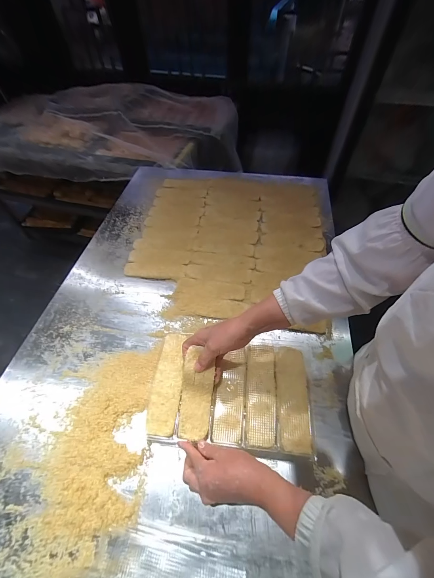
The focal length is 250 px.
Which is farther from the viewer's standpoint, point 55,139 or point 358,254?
point 55,139

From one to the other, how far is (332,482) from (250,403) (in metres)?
0.195

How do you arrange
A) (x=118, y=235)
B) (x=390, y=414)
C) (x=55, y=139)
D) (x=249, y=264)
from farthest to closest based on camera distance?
(x=55, y=139)
(x=118, y=235)
(x=249, y=264)
(x=390, y=414)

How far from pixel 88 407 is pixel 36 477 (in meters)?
0.135

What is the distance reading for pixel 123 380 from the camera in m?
0.556

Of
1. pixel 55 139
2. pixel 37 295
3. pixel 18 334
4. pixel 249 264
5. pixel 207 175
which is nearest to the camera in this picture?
pixel 249 264

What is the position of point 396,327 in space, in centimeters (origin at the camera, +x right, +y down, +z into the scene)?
(17.3, 3.7, 24.1)

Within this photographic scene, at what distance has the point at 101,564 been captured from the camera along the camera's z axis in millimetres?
391

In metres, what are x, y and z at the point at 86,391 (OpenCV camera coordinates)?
(-0.287, 0.227, 0.550)

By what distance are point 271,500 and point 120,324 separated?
0.492 metres

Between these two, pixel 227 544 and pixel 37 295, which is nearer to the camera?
pixel 227 544

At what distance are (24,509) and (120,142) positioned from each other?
134.1 cm

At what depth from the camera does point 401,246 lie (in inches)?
11.92

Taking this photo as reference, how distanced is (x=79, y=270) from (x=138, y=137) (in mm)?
820

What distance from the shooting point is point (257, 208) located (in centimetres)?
89.2

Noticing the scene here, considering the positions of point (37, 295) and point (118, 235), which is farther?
point (37, 295)

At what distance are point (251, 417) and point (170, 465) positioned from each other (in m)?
0.180

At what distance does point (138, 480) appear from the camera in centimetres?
45.0

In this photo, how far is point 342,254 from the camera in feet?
1.222

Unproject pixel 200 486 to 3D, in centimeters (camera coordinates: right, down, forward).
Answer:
(-2.4, 28.5, 35.8)

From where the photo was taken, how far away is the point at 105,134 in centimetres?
122.6

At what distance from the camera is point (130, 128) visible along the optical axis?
124.4 centimetres

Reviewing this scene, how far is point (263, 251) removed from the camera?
0.774 metres
